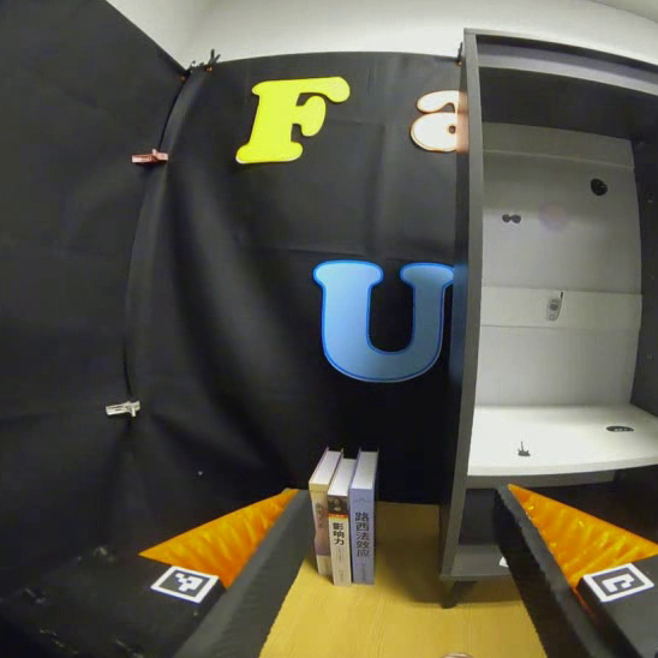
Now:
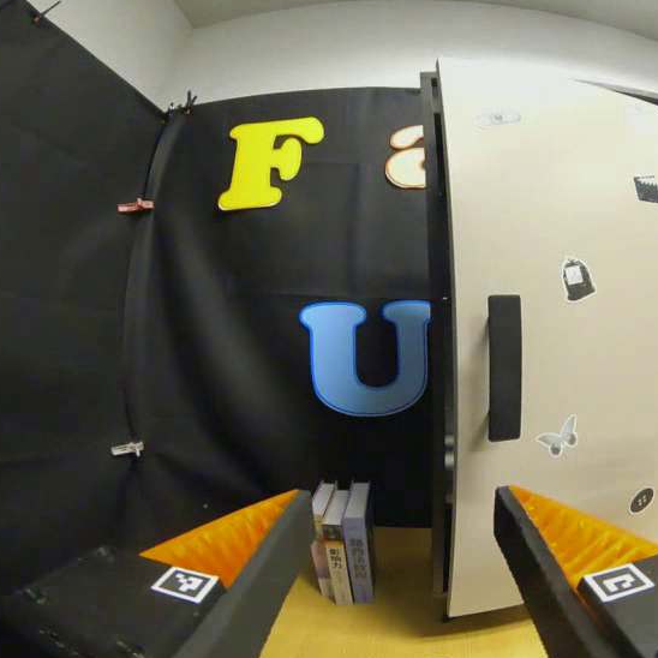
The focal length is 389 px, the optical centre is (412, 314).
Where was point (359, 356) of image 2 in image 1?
[373, 318]
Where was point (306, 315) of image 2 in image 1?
[321, 272]
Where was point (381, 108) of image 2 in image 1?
[409, 72]
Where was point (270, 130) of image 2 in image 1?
[294, 87]
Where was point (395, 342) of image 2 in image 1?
[411, 305]
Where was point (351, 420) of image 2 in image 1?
[361, 386]
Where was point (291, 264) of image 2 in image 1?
[307, 220]
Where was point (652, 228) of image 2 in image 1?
moved
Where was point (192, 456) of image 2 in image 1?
[191, 418]
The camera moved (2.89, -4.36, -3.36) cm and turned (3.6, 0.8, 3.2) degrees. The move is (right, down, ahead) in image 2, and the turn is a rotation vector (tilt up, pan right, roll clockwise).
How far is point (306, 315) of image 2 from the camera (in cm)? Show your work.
Match in image 1: (321, 272)
Lens distortion: too large to triangulate
Depth by eye ≈ 93.4 cm
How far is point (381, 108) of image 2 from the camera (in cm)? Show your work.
Match in image 1: (409, 72)
Lens distortion: too large to triangulate
Depth by eye ≈ 100.5 cm
